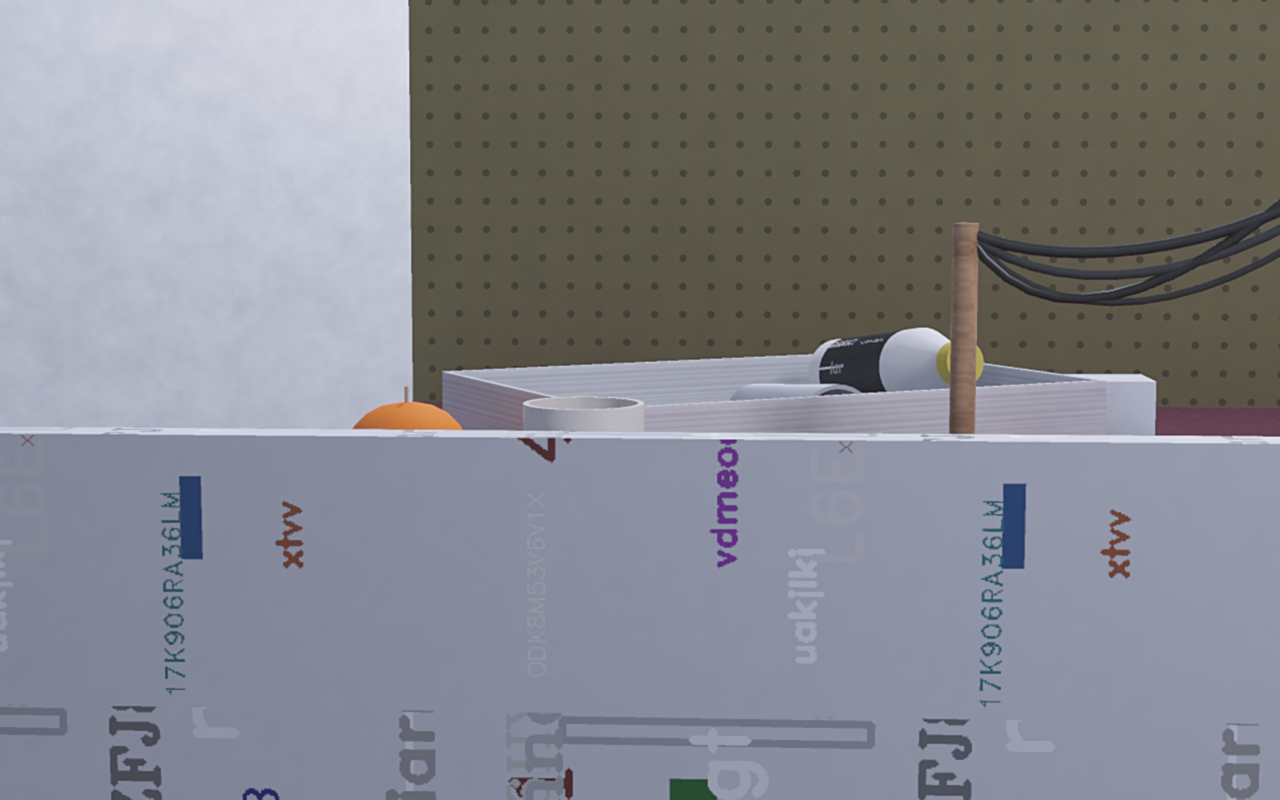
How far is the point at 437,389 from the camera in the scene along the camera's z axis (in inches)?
78.55

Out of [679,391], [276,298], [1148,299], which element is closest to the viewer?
[1148,299]

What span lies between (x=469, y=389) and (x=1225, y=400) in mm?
813

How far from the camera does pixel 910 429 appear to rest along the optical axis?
1.38 metres

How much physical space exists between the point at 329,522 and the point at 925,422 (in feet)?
2.13

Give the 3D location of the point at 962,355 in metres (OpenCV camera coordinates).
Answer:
(0.182, -0.025, 1.207)

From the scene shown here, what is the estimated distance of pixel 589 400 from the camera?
1180 mm

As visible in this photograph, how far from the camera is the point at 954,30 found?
76.01 inches

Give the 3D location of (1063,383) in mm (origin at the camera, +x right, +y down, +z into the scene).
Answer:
(284, -11, 1434)

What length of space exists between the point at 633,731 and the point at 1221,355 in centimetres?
126.3

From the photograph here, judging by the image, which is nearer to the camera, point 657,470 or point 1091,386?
point 657,470

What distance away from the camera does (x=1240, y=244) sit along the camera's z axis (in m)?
1.17

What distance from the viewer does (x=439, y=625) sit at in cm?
81.5

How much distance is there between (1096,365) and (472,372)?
694mm

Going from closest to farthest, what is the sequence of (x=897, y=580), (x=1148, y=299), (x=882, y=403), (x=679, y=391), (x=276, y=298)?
(x=897, y=580)
(x=1148, y=299)
(x=882, y=403)
(x=679, y=391)
(x=276, y=298)

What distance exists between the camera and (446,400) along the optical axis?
1.51 metres

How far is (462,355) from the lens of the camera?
78.35 inches

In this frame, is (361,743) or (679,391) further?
(679,391)

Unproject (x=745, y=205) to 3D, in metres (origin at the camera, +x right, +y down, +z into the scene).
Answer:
(0.097, -0.178, 1.959)

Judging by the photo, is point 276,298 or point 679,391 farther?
point 276,298

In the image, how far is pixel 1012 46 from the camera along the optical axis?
6.329 feet

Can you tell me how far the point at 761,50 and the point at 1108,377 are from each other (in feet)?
1.66

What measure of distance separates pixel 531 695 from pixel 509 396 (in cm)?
60.2
